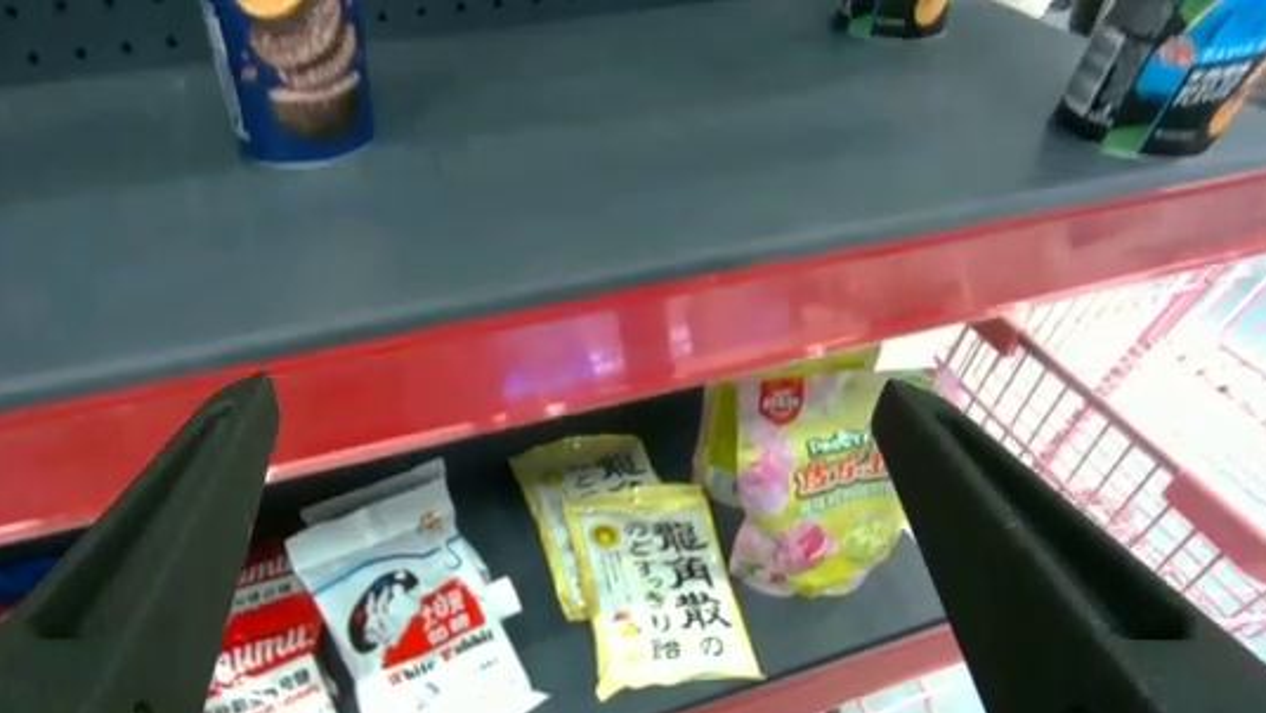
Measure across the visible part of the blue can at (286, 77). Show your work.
Actual span ≈ 6.6 cm
Opposite edges: (223, 88), (366, 65)
Span in the image = √((366 - 223)² + (88 - 65)²) = 145 px
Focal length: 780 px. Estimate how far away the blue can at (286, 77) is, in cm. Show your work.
Distance = focal length · actual span / span in the image = 780 · 6.6 / 145 = 35.5 cm
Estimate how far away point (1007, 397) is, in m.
0.628
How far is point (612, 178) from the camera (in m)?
0.342
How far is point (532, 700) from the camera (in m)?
0.601
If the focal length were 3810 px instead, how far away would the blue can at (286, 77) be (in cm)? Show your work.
Distance = focal length · actual span / span in the image = 3810 · 6.6 / 145 = 173.4 cm
